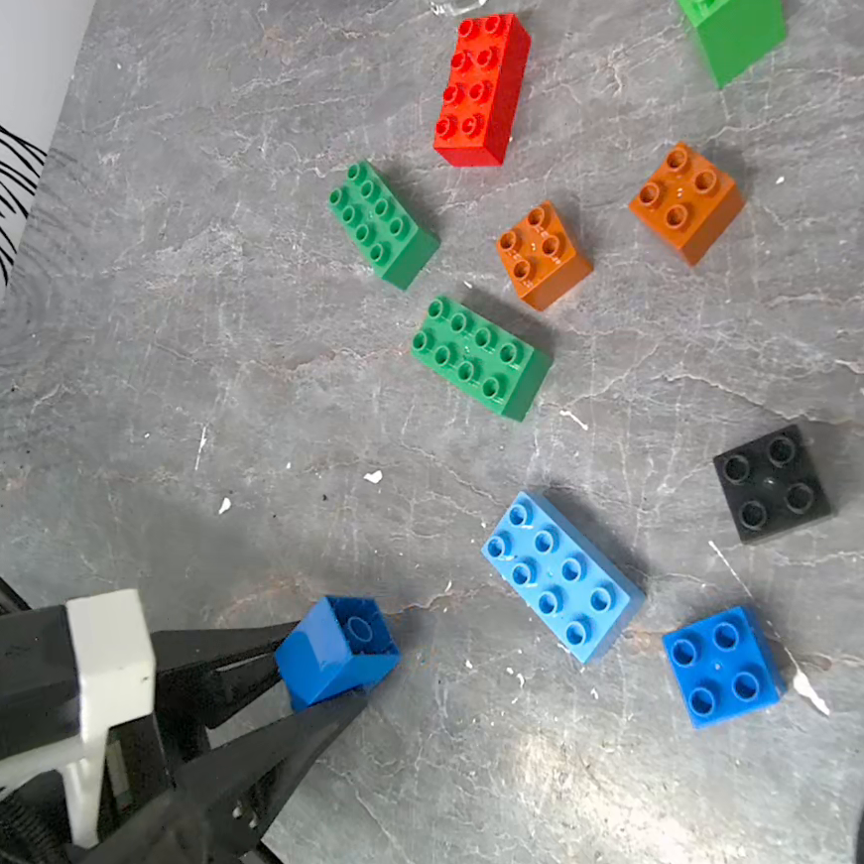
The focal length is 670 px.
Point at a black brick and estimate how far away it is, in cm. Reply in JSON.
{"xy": [771, 482], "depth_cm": 23.4}
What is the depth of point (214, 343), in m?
0.430
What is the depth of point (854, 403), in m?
0.243
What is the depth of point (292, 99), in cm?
42.7
